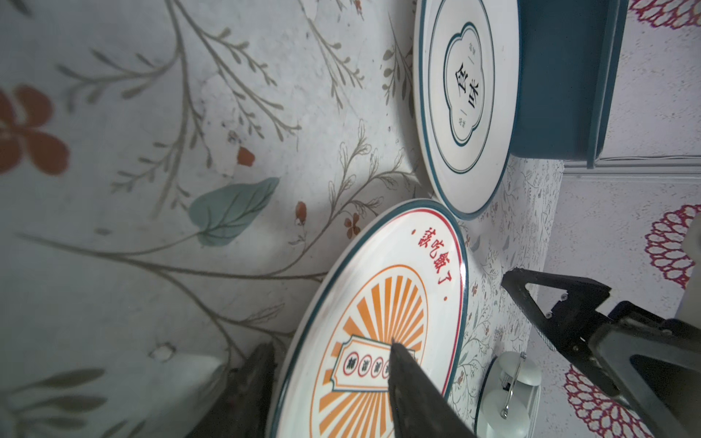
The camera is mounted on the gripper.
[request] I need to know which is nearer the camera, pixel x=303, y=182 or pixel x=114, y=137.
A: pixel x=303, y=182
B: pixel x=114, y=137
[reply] B
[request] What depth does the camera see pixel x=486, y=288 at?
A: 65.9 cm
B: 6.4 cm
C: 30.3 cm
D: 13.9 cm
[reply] C
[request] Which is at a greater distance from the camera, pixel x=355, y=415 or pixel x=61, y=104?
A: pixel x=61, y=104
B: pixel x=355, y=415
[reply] B
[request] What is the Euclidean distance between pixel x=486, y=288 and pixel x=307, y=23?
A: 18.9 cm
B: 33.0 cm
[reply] B
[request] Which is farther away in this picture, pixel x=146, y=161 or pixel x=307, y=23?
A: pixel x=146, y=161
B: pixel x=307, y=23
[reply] B
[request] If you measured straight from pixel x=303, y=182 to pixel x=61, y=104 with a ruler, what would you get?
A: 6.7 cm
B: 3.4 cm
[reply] A
